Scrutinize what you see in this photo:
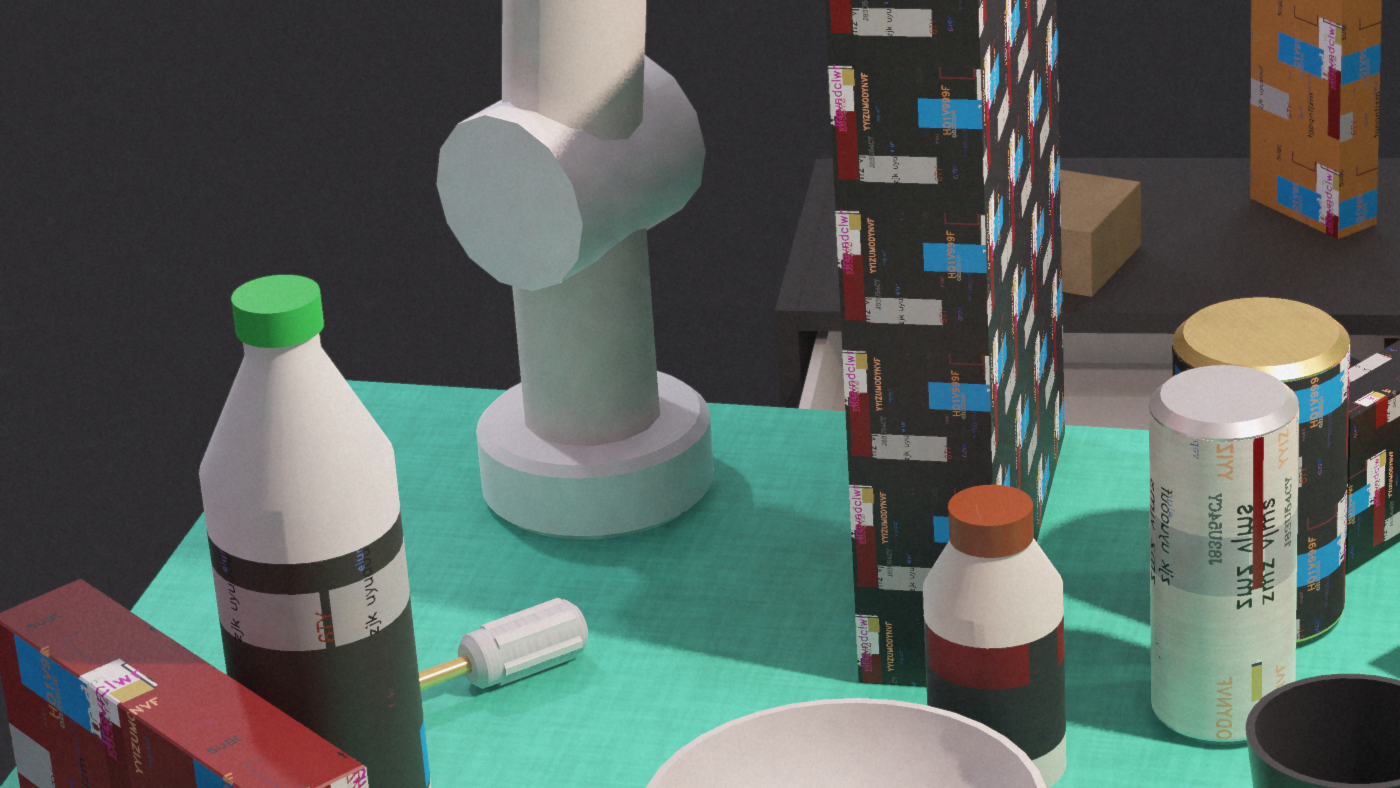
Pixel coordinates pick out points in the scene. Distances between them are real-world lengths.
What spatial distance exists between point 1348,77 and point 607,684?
1.358 meters

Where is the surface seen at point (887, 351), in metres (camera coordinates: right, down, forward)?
(0.068, -0.015, 1.369)

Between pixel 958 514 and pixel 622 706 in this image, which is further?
pixel 622 706

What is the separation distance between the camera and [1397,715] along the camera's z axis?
125.1cm

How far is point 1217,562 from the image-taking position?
1345 mm

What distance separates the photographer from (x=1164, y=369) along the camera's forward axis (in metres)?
2.758

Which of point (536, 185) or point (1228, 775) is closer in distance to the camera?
point (1228, 775)

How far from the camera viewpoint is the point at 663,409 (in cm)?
157.5

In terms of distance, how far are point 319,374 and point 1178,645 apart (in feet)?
1.086

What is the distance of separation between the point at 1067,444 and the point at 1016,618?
0.281m

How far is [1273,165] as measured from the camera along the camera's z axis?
2758mm

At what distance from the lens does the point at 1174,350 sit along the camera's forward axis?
1.412 metres

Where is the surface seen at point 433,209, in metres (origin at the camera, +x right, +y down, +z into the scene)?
(-0.288, -0.199, 4.064)

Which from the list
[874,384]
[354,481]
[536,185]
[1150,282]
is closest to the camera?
[354,481]

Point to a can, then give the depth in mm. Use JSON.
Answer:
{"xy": [1221, 547], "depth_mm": 1342}

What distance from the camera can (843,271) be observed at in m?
1.358

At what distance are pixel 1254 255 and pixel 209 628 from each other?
1.355 meters

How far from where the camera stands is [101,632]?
4.372ft
